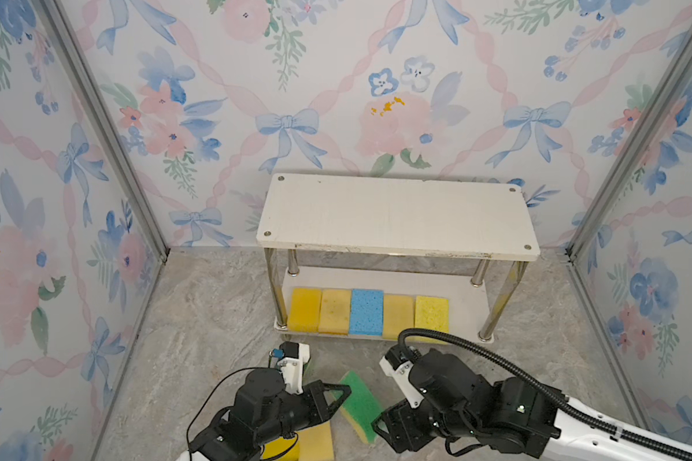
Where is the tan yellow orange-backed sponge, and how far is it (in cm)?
(335, 305), 100.2 cm
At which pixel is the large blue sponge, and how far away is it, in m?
(366, 305), 1.009 m
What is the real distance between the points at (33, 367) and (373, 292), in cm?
68.5
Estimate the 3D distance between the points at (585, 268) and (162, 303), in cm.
116.9
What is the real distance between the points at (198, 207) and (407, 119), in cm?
58.7
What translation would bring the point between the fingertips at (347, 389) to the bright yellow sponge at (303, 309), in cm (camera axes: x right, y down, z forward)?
-9.9, -13.6, 19.9
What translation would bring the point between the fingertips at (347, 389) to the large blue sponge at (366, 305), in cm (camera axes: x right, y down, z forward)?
4.5, -14.5, 22.8
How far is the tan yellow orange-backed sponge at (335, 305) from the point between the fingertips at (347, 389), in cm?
26.6
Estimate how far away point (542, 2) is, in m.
0.799
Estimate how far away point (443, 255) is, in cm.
75.6
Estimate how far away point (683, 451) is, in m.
0.439
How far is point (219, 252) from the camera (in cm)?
122.3
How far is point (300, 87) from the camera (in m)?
0.918
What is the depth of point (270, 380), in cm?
62.4
